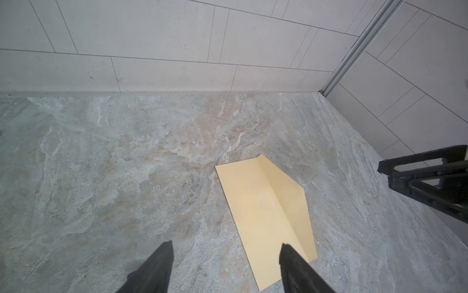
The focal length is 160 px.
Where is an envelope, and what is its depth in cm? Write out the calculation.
Location: (266, 207)
Edges: (237, 228), (306, 203)
Span in pixels = √((306 − 237)² + (228 − 203)²) = 73 px
Actual span ≈ 14.8 cm
Distance from the camera = focal length × actual span / span in pixels = 160 × 14.8 / 73 = 32.4 cm
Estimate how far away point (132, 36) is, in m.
0.369
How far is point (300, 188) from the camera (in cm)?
33.4
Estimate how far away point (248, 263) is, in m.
0.274
